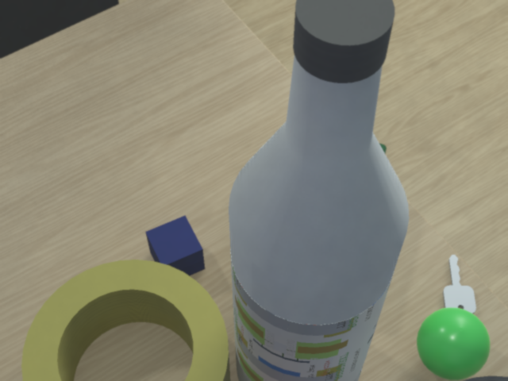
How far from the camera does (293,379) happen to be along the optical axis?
408mm

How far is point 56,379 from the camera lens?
440mm

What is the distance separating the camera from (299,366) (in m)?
0.392

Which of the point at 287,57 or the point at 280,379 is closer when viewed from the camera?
the point at 280,379

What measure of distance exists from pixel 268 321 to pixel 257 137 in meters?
0.248

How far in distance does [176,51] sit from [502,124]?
1103 millimetres

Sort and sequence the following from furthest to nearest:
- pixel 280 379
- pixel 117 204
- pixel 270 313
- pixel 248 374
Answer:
pixel 117 204 > pixel 248 374 > pixel 280 379 > pixel 270 313

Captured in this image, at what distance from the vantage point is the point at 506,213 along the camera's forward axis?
147.7 cm

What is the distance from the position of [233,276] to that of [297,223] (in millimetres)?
78

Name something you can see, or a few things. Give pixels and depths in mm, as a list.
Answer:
- bottle [318, 207]: 296 mm
- key [457, 290]: 518 mm

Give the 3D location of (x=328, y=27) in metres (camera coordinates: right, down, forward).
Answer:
(0.022, -0.048, 0.237)

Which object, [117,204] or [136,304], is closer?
[136,304]

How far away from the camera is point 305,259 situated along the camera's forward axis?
310mm

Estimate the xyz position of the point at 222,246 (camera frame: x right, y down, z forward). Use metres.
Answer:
(-0.021, 0.038, 0.539)

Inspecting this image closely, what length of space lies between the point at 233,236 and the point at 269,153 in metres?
0.045

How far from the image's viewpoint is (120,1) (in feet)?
5.799

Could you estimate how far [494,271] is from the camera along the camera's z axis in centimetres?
141.2

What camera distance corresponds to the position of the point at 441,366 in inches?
18.27
